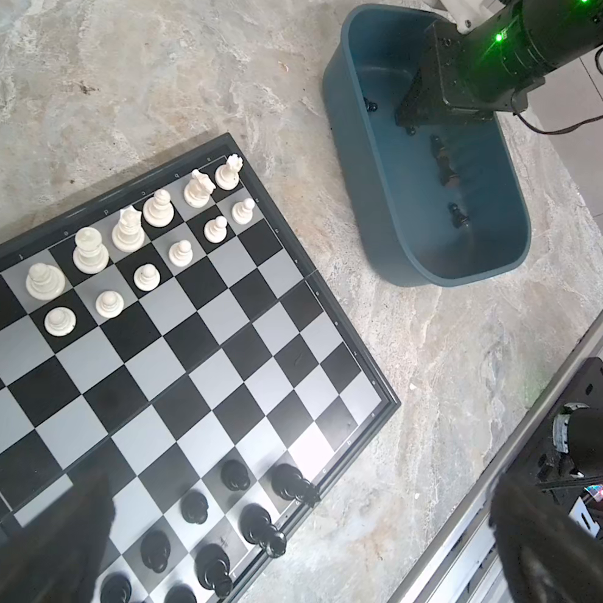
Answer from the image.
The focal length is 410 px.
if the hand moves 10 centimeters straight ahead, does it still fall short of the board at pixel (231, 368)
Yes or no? Yes
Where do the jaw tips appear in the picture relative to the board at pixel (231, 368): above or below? Below
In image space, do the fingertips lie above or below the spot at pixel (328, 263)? Below
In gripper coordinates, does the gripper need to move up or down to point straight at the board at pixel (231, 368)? Down
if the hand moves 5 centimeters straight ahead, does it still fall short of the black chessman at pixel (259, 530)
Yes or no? Yes
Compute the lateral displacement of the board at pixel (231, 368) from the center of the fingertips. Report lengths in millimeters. 47 millimeters left
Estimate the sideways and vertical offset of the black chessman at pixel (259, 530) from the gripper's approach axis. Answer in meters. 0.025 meters left, 0.171 meters down
